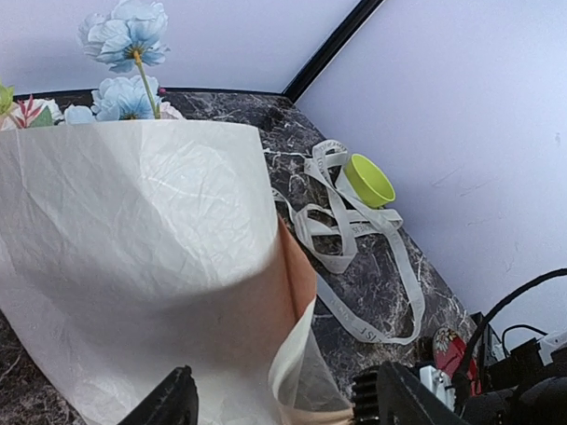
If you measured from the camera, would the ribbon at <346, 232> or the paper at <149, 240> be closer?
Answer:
The paper
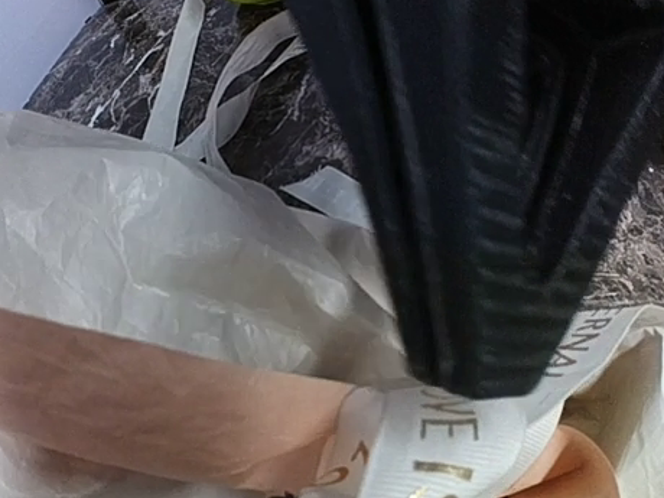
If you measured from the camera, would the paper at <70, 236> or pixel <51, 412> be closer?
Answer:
Pixel <51, 412>
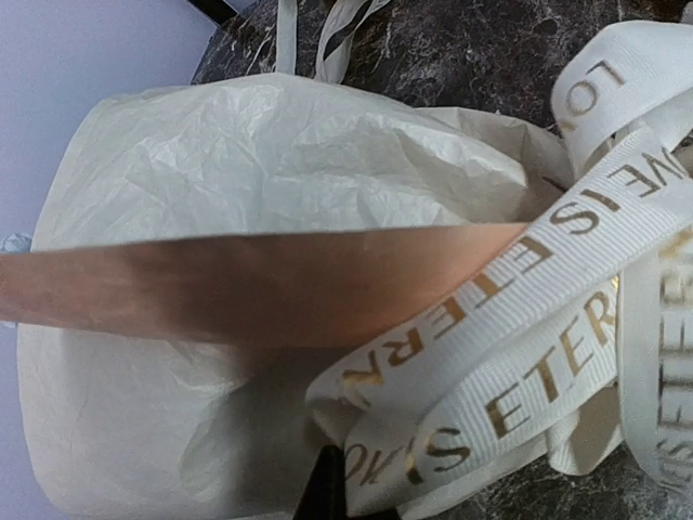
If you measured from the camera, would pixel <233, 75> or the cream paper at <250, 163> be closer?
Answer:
The cream paper at <250, 163>
